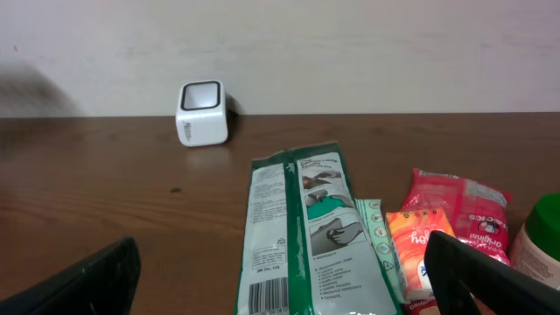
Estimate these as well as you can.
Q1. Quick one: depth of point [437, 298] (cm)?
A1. Approx. 9.0 centimeters.

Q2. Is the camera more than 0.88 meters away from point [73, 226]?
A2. No.

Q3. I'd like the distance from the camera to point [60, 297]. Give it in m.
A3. Approx. 0.062 meters.

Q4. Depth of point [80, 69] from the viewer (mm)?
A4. Approx. 631 millimeters.

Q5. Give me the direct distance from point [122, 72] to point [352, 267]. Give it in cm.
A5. Approx. 62.3 centimeters.

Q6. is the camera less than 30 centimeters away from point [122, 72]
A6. No.

